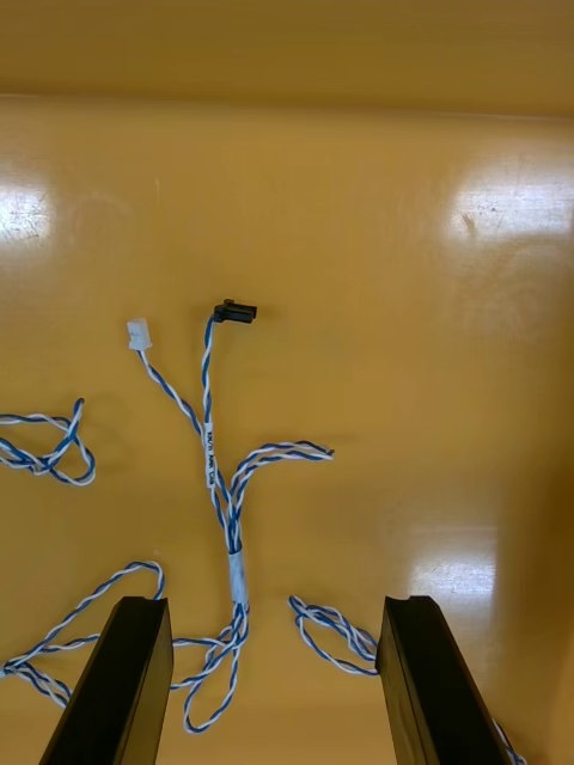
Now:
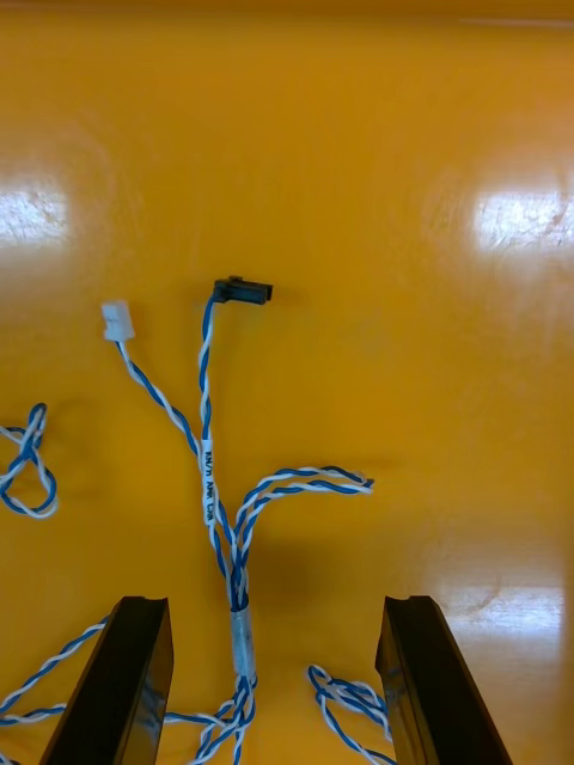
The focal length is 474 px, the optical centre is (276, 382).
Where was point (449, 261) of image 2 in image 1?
[388, 286]
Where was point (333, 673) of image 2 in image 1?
[308, 601]
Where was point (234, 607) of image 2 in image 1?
[231, 551]
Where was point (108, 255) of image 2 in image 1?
[130, 284]
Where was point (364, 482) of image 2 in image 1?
[327, 451]
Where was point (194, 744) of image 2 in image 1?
[201, 661]
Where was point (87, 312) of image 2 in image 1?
[115, 327]
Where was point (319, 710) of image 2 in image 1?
[298, 631]
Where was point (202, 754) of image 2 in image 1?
[208, 668]
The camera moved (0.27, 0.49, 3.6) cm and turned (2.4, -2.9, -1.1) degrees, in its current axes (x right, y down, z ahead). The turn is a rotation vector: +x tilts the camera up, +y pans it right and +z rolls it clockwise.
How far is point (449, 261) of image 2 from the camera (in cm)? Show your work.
In image 1: (388, 286)
Lens distortion: small
With the camera's turn undone = (388, 286) rotated by (-2.4, 2.9, 1.1) degrees = (414, 308)
Shift in y = 308 - 261 = 47 px
Pixels from centre = 308 - 382 = -74 px
Depth = (focal length * move down - pixels from centre * move ahead) / shift = (474 * 0.49 - (-74) * 3.6) / 47 = (232.26 - (-266.4)) / 47 = 498.66 / 47 = 10.6 cm
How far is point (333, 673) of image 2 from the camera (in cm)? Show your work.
In image 1: (308, 601)
Lens distortion: small
With the camera's turn undone = (308, 601) rotated by (-2.4, 2.9, 1.1) degrees = (329, 627)
Shift in y = 627 - 673 = -46 px
Pixels from centre = 627 - 382 = 245 px
Depth = (focal length * move down - pixels from centre * move ahead) / shift = (474 * 0.49 - 245 * 3.6) / (-46) = (232.26 - 882) / (-46) = -649.74 / (-46) = 14.1 cm
